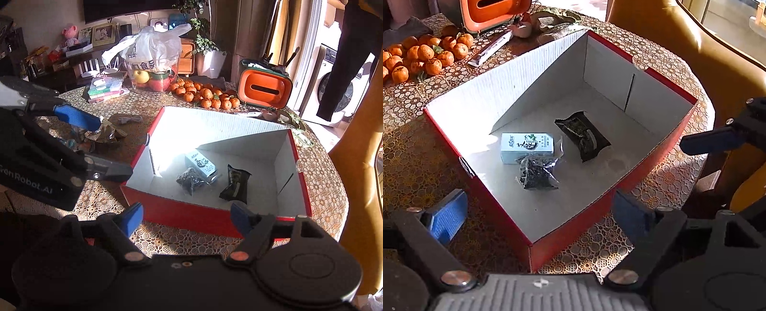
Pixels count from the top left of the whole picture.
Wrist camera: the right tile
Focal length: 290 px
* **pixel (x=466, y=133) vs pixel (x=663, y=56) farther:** Pixel (x=663, y=56).
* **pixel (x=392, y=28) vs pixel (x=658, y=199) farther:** Pixel (x=392, y=28).
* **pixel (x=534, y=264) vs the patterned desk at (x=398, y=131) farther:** The patterned desk at (x=398, y=131).
